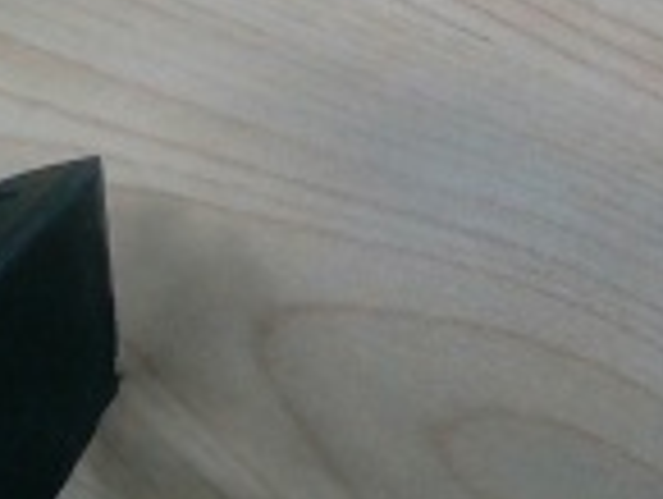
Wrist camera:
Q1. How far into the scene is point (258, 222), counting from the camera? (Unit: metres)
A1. 0.112

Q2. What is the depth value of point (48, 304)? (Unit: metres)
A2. 0.078

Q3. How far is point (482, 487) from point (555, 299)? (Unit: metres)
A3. 0.021

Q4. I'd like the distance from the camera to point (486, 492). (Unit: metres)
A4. 0.098

